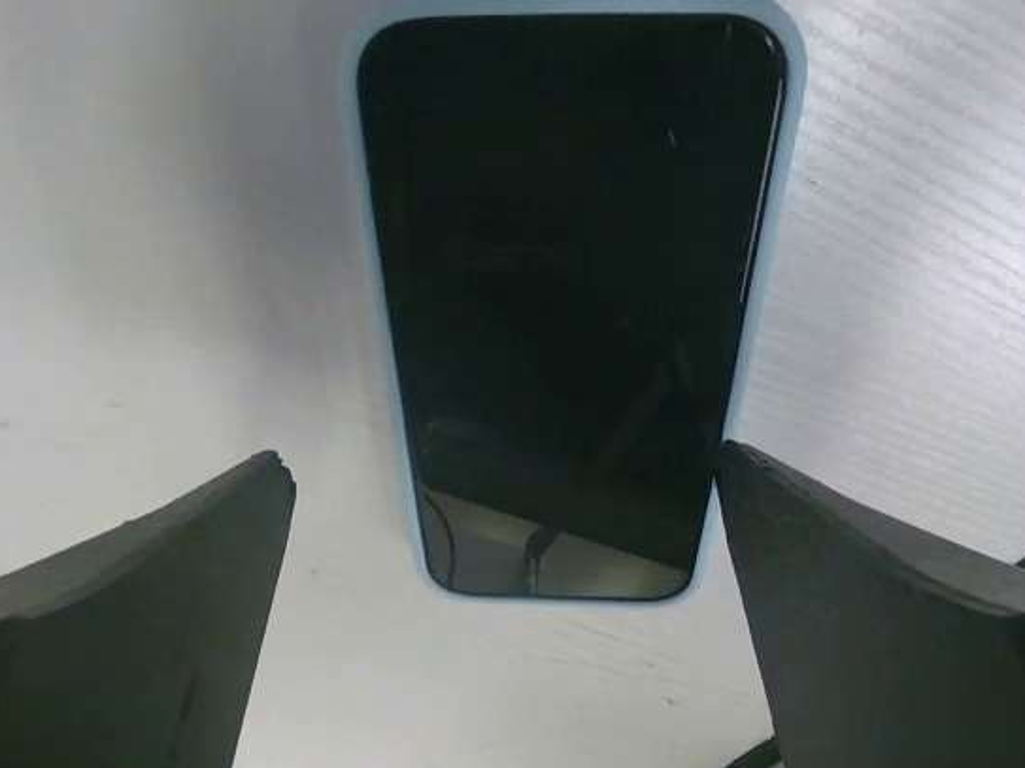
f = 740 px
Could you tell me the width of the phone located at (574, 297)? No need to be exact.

around 7 centimeters

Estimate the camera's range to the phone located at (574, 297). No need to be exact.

around 14 centimeters

